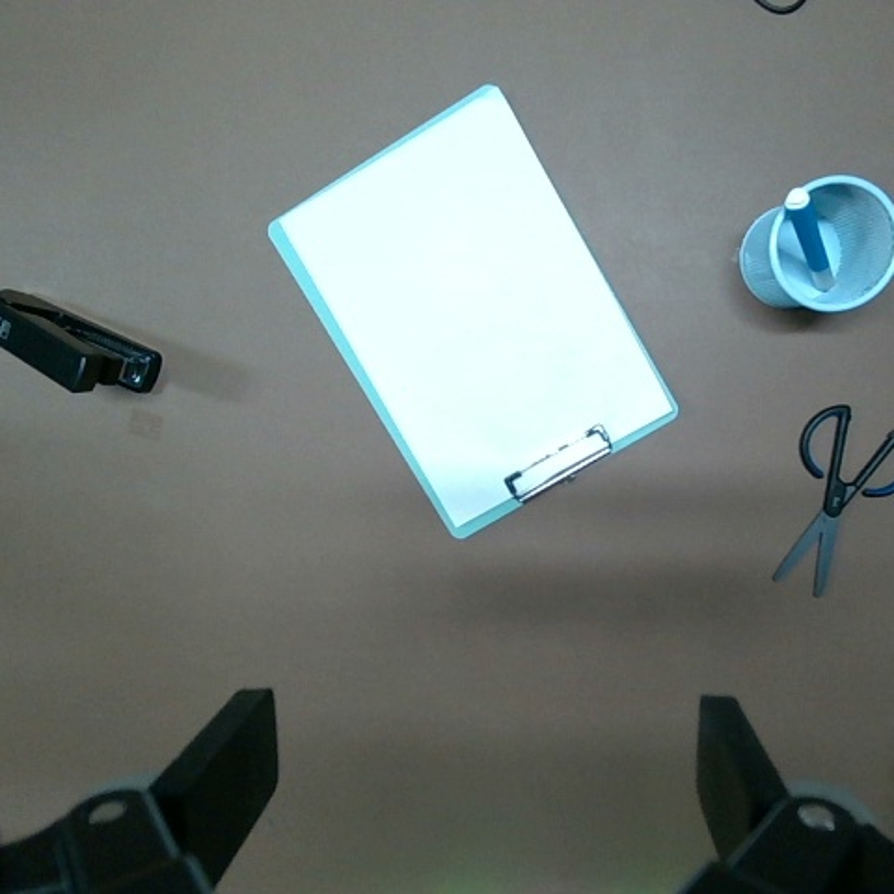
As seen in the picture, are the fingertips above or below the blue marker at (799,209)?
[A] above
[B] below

B

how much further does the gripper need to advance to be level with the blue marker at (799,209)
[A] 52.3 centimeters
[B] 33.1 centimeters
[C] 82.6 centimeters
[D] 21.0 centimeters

B

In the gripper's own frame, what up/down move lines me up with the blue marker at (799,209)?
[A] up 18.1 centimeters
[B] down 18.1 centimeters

A

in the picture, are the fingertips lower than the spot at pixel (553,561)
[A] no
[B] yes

B

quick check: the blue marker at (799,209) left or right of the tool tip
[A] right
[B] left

A

